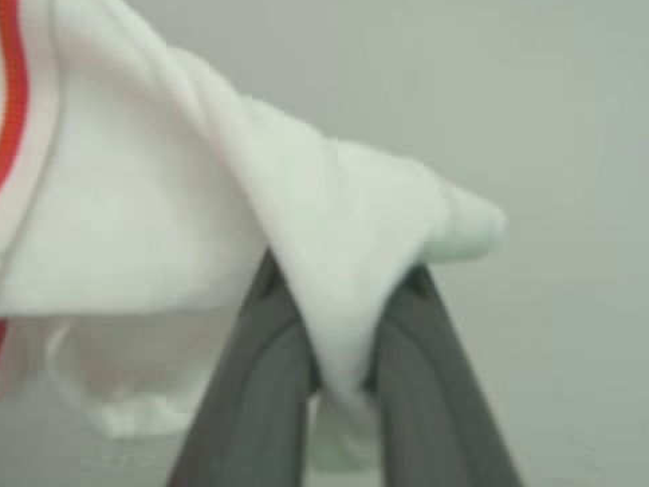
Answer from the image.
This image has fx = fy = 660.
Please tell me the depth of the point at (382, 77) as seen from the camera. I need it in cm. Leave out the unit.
36.3
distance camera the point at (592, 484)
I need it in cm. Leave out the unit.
51.9
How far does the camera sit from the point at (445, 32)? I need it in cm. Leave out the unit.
35.0
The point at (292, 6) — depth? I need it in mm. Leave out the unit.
343
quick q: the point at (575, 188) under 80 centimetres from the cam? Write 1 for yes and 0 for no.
1
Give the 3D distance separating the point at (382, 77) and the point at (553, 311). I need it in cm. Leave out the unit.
20.0
